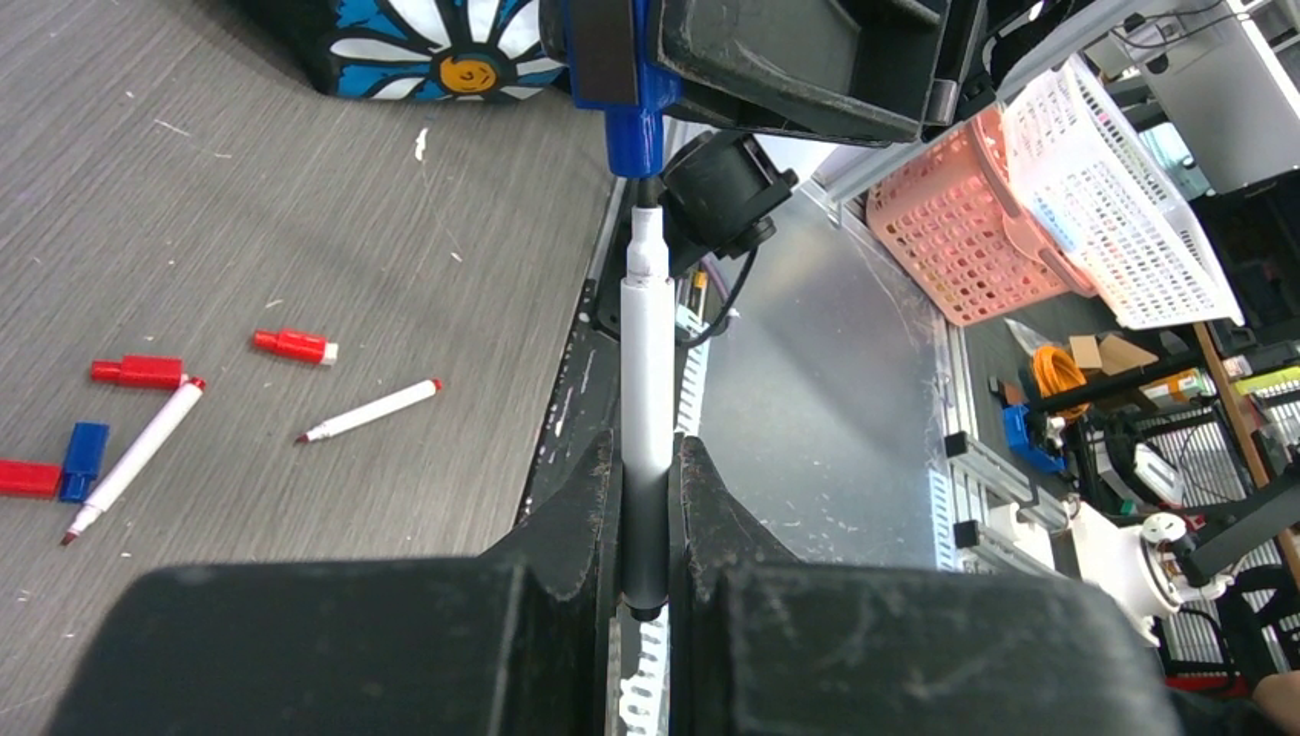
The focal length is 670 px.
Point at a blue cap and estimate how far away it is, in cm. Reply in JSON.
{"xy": [88, 443], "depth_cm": 28.3}
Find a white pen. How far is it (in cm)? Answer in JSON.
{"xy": [394, 402], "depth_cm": 38.2}
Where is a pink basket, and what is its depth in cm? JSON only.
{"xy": [949, 223], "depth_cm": 81.7}
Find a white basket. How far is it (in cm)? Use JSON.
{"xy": [1090, 183], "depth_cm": 72.1}
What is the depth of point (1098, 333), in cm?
398.4
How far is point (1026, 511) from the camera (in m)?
0.833
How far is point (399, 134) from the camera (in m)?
0.462
